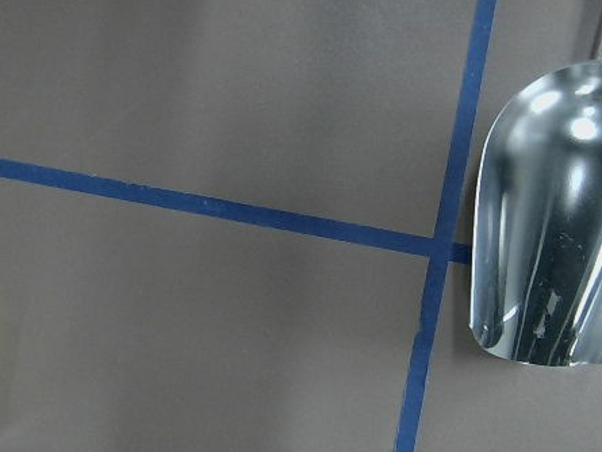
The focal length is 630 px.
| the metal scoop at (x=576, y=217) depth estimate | 12 in. |
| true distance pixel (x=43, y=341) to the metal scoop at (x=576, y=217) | 11 in. |
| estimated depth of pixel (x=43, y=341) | 13 in. |
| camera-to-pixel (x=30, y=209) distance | 13 in. |
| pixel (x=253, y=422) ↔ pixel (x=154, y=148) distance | 6 in. |
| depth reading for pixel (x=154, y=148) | 13 in. |
